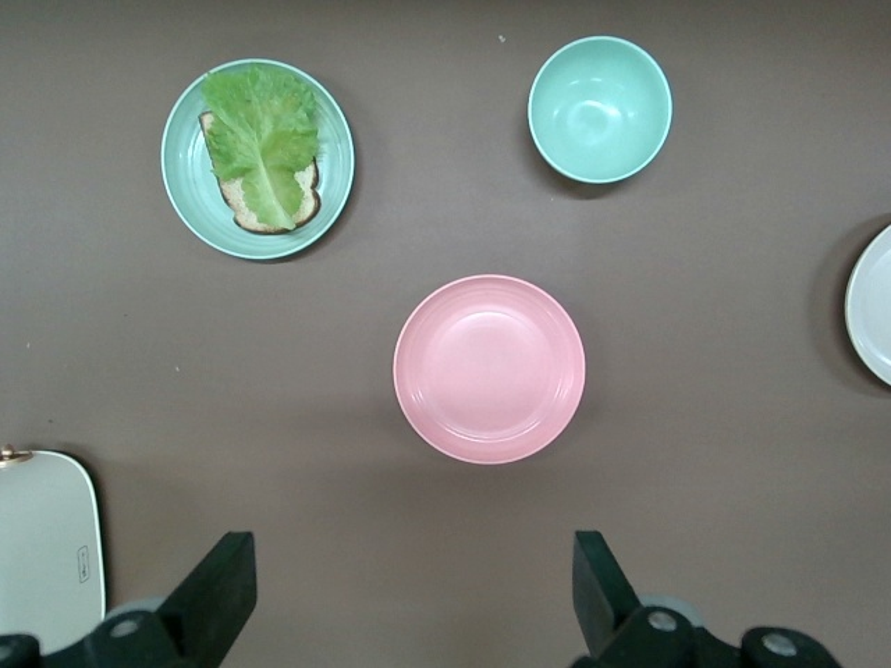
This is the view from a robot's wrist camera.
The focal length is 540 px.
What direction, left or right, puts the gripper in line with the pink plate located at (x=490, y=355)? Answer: Right
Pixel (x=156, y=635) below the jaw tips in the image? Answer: Yes
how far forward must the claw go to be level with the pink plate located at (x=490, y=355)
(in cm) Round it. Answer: 42 cm
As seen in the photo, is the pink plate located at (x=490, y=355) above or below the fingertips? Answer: Above
